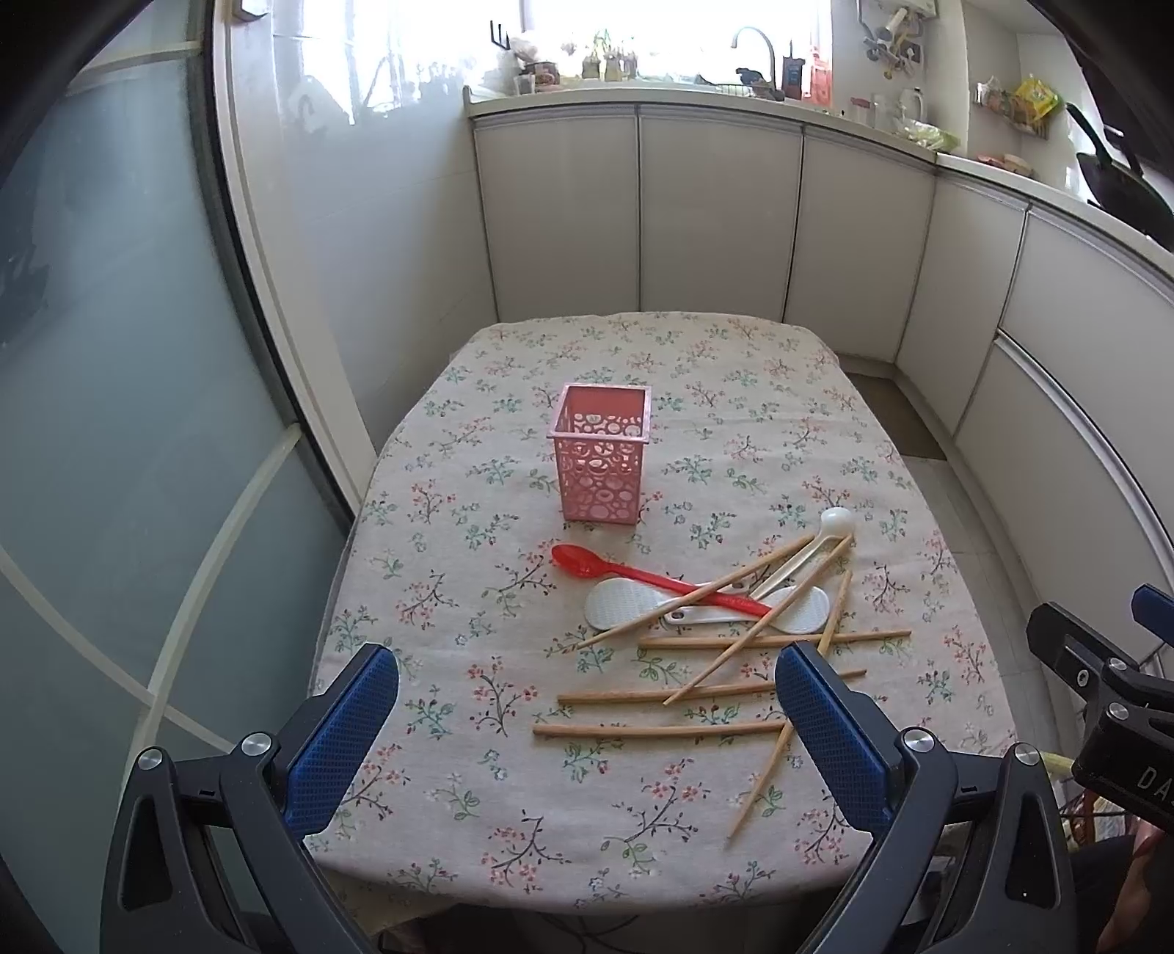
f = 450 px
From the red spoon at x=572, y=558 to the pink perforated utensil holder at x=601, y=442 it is 10.1 cm.
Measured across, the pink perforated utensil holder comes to 6.9 cm.
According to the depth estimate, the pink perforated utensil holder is 34.3 cm from the camera.
